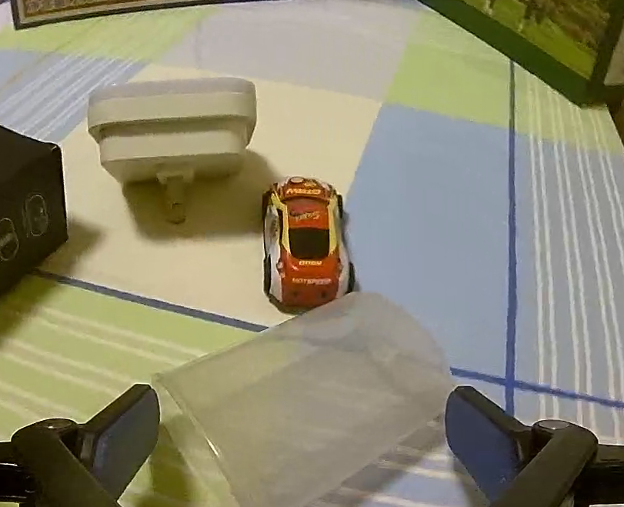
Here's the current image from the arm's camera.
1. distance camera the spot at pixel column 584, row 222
25.7cm
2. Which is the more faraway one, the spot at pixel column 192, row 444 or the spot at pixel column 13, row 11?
the spot at pixel column 13, row 11
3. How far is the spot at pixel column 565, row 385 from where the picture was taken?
18.8cm
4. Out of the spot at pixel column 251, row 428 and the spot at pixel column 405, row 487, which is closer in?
the spot at pixel column 251, row 428
